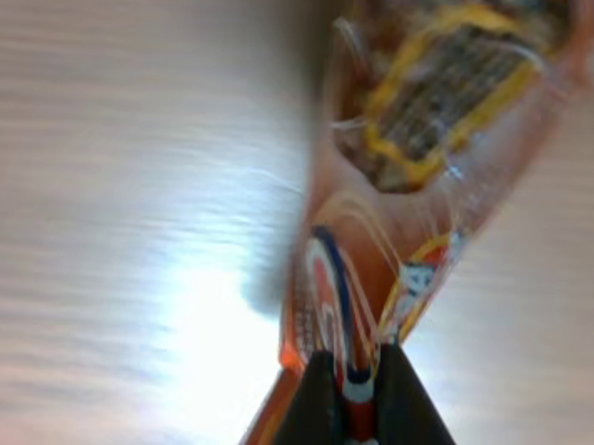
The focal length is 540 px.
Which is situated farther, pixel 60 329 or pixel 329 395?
pixel 60 329

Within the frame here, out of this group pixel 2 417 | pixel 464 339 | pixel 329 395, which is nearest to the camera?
pixel 329 395

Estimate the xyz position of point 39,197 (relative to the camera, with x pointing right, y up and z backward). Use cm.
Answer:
(-7.4, 0.7, -16.3)

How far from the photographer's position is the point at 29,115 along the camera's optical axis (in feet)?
0.509

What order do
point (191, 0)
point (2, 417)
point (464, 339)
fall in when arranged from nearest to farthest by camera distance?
1. point (191, 0)
2. point (464, 339)
3. point (2, 417)

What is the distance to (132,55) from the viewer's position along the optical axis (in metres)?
0.146

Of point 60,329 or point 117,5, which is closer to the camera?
point 117,5

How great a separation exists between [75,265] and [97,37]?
0.222 feet

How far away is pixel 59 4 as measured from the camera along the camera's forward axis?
0.143 meters

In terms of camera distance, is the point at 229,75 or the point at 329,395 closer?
the point at 329,395

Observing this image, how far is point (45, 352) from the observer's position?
0.181 metres

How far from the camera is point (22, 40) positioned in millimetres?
148

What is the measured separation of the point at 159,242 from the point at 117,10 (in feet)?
0.212

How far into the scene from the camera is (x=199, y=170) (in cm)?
15.5

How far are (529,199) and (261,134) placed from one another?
7.7 cm

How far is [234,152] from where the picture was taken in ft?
0.498

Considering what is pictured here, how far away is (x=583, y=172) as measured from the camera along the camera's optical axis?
0.465ft

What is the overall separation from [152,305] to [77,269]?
25 mm

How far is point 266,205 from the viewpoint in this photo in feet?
0.512

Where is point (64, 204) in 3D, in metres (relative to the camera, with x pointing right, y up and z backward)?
(-0.067, 0.006, -0.163)

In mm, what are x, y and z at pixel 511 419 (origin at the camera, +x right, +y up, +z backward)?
(69, -63, -171)

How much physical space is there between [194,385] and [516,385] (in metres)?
0.102

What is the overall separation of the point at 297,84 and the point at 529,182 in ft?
0.227
